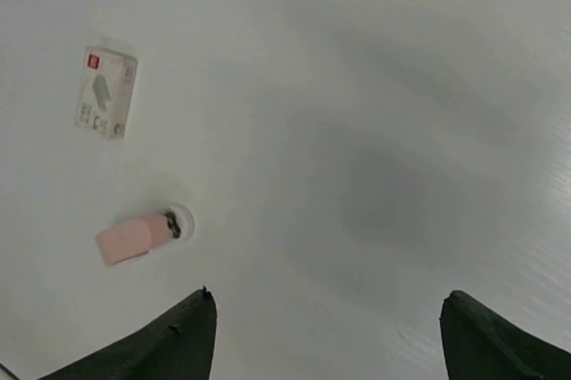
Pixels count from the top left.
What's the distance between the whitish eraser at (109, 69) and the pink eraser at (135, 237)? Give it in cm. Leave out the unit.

11

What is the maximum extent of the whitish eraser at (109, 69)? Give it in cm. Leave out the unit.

5

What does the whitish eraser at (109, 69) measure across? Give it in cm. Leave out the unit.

3

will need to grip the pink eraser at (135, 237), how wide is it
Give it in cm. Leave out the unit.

2

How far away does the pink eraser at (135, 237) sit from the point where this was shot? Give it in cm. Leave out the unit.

33

